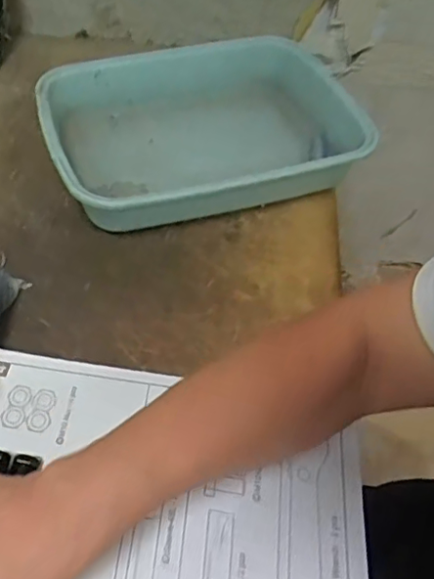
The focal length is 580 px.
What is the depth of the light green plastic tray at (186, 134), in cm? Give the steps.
Edges: (51, 161), (362, 108)
True size ≈ 32.6 cm
Size in the image = √((362 − 51)² + (161 − 108)²) = 315 px
Depth = focal length × true size ÷ size in the image = 580 × 32.6 ÷ 315 = 60.0 cm
